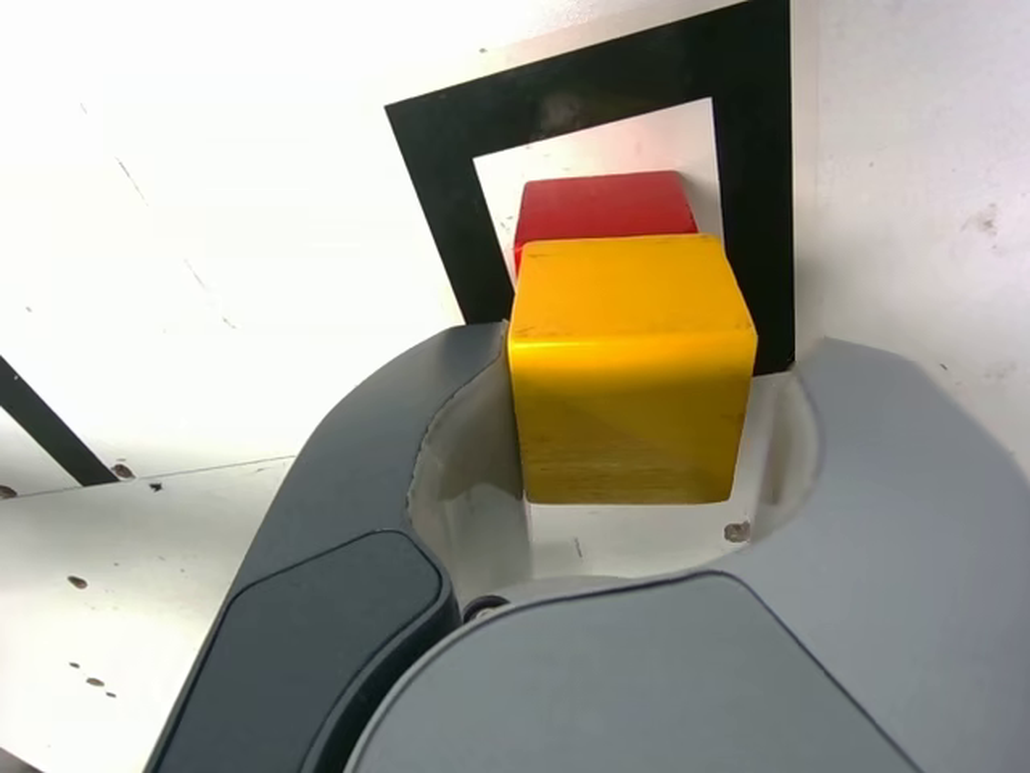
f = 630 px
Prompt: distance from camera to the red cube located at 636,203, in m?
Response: 0.148

